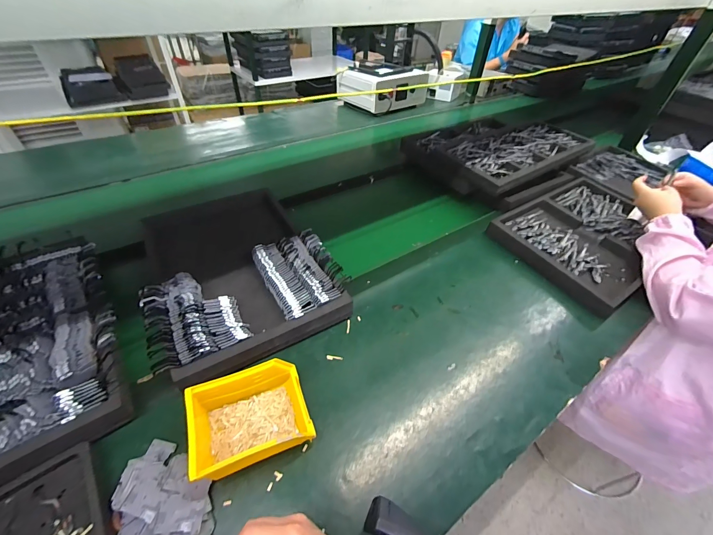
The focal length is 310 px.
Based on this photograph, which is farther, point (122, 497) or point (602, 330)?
point (602, 330)

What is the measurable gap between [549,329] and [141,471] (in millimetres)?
686

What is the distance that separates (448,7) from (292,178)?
915mm

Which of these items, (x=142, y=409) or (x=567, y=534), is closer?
(x=142, y=409)

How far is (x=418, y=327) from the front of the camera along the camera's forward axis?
573mm

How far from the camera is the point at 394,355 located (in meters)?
0.53

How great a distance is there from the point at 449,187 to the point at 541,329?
1.516 feet

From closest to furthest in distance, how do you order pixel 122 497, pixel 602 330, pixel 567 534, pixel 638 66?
1. pixel 122 497
2. pixel 602 330
3. pixel 567 534
4. pixel 638 66

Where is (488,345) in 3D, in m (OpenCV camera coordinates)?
(0.239, 0.142, 0.551)

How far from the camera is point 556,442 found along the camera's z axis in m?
1.00

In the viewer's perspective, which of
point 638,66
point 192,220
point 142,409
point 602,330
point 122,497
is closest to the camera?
point 122,497

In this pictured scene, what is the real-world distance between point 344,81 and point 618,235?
1.29 m

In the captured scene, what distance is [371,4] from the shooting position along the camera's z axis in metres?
0.33

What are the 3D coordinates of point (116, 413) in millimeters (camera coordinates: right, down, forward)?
(-334, 204, 424)

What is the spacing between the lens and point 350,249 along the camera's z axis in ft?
2.23

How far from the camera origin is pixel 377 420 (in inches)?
17.97

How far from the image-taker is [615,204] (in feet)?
2.69

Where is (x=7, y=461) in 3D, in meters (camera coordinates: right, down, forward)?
(-0.425, 0.236, 0.371)

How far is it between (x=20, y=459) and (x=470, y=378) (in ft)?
2.02

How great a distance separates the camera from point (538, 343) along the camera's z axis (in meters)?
0.56

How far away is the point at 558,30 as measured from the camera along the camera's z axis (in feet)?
6.78

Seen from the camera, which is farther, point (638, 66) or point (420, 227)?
point (638, 66)

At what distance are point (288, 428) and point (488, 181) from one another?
2.294ft
